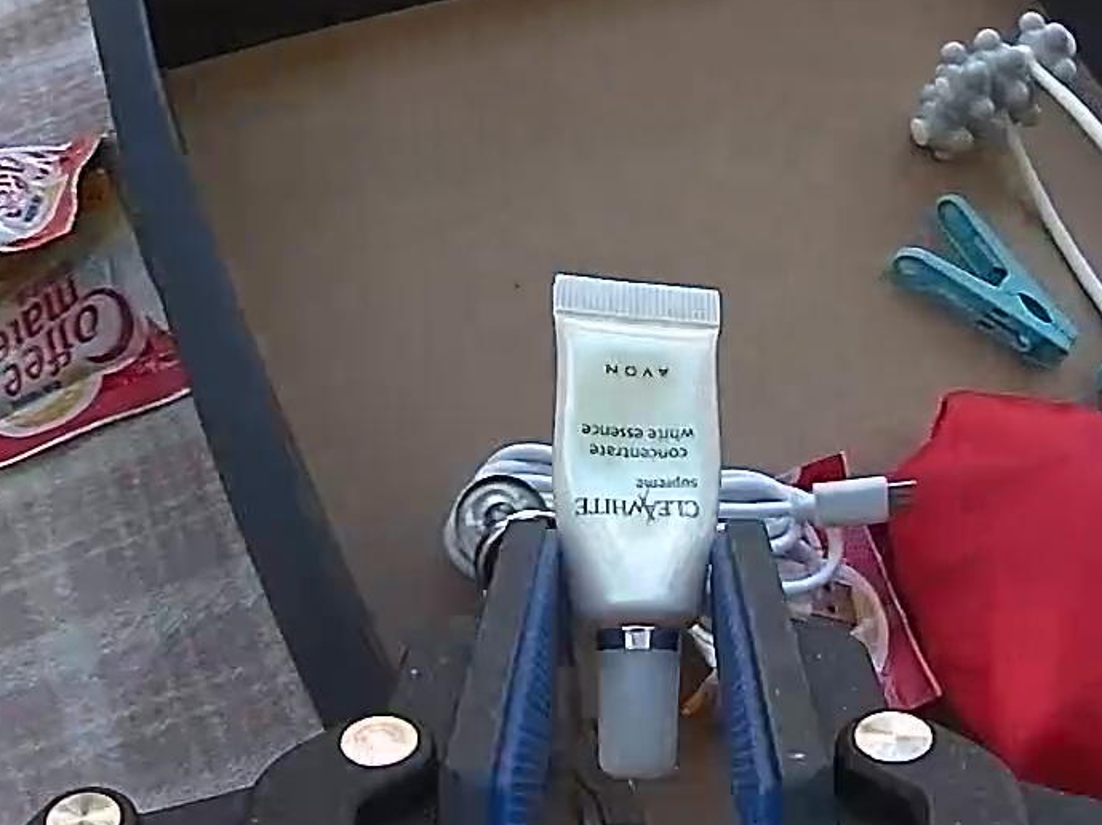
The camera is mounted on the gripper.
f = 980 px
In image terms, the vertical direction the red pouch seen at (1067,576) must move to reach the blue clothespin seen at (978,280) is up.
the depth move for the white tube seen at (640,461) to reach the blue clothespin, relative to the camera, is farther
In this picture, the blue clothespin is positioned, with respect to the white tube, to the right.
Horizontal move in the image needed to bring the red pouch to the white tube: left.
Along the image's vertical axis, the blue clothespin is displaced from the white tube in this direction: up.
